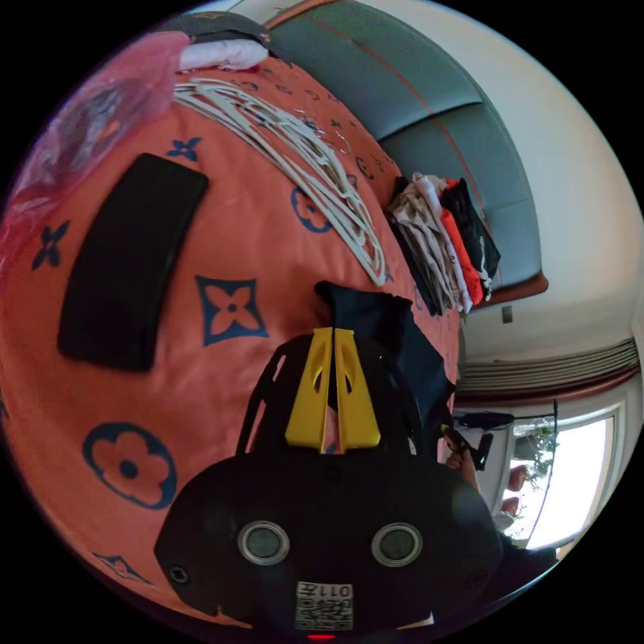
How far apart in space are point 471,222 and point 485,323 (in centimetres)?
119.0

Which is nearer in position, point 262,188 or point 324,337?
point 324,337

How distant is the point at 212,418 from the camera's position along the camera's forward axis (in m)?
0.113

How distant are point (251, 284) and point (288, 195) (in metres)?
0.122

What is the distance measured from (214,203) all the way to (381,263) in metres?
0.245

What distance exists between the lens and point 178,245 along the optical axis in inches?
4.23

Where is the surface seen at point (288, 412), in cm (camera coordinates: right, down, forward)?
(-1.4, 3.4, 7.1)

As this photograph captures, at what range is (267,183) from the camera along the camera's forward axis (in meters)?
0.166

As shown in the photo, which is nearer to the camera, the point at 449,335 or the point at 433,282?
the point at 433,282

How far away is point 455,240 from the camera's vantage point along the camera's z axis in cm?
32.4

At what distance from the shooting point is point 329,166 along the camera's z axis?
23.8 centimetres

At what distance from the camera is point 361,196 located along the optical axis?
0.298 m

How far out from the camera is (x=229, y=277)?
0.446 feet

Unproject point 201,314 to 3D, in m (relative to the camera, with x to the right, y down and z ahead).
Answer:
(-0.088, -0.008, 0.119)

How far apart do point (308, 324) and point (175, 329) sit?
0.379 feet

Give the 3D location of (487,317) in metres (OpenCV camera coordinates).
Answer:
(1.179, -0.064, 1.054)

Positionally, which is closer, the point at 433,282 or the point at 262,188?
the point at 262,188

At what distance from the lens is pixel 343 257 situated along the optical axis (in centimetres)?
23.4

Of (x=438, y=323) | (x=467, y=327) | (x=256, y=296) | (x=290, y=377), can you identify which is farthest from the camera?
(x=467, y=327)

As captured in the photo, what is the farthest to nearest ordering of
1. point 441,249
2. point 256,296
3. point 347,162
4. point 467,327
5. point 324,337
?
1. point 467,327
2. point 441,249
3. point 347,162
4. point 256,296
5. point 324,337

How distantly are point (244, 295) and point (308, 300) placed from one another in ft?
0.216

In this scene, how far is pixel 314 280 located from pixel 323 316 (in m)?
0.039

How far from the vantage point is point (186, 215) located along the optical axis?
0.110 metres
